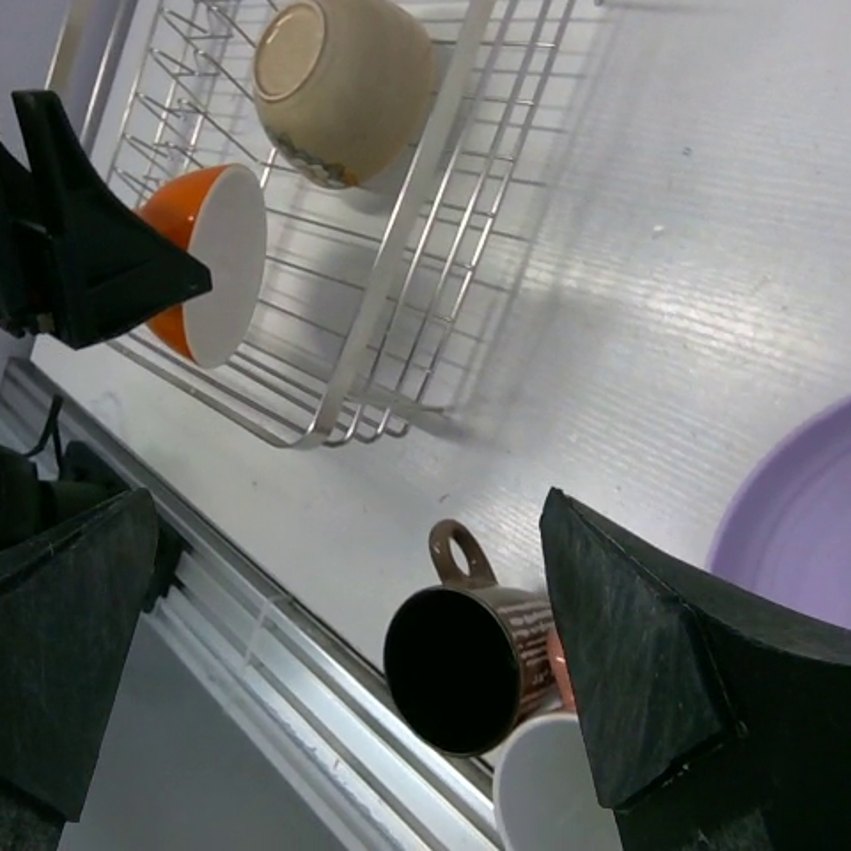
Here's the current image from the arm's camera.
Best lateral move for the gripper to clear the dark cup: left.
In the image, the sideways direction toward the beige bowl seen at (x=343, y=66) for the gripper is left.
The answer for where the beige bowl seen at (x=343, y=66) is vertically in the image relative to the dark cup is up.
